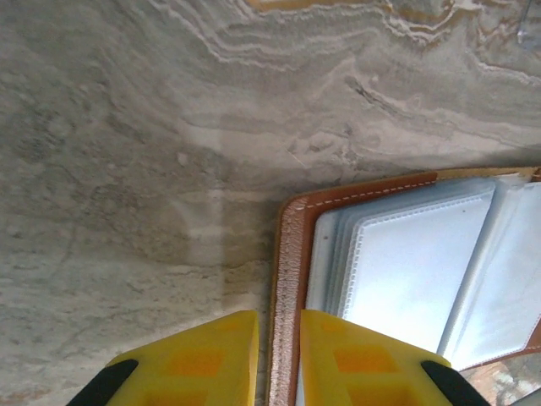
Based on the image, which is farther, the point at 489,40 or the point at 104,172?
the point at 489,40

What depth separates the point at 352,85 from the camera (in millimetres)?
85

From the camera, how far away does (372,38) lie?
0.081m

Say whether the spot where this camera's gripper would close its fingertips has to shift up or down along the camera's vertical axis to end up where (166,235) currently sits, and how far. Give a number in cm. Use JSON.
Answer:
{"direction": "up", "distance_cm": 2.7}

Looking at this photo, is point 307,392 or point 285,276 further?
point 285,276

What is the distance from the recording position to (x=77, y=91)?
63 millimetres

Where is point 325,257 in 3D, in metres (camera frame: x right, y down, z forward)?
(0.015, 0.016, 0.096)

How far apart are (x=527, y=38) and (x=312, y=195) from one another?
0.084m

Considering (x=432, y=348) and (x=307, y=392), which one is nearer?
(x=307, y=392)

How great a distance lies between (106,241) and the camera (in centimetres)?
7.7

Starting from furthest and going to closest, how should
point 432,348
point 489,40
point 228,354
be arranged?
point 432,348 → point 489,40 → point 228,354

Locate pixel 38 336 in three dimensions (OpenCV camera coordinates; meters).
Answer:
(-0.058, 0.033, 0.080)

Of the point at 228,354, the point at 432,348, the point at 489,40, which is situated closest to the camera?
the point at 228,354

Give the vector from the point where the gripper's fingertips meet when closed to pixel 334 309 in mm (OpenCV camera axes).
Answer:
(17, -3, 8)

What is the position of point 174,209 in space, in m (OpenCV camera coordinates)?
(-0.024, 0.001, 0.080)

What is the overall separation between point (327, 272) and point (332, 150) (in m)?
0.036

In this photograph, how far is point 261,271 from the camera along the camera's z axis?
9.9 cm

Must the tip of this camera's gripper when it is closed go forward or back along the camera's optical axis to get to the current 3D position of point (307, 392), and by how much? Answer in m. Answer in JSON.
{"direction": "back", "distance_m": 0.019}

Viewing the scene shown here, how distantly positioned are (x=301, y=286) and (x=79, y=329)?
6.1 centimetres

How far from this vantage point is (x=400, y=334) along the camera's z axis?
0.118 m

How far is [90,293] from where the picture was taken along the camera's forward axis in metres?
0.081

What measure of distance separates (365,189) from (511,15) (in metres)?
0.065

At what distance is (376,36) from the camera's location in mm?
81

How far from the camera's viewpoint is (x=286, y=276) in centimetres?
9.7

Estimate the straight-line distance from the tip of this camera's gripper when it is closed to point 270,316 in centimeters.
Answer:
1.0

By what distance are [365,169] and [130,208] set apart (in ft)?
0.213

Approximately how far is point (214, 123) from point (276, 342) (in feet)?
0.235
